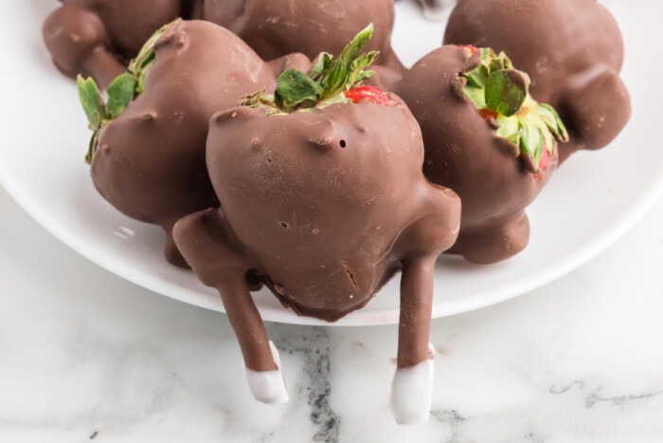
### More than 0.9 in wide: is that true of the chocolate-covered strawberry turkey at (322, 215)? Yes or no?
yes

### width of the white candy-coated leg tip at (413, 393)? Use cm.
0.7 cm wide.

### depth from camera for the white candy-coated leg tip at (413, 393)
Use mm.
I'd say 237 mm.

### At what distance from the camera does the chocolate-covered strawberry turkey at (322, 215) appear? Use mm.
It's roughly 225 mm from the lens.

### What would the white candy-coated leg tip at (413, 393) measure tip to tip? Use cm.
Around 1.4 cm, longest side.

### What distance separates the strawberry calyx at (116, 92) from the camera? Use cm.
Roughly 25.1 cm.

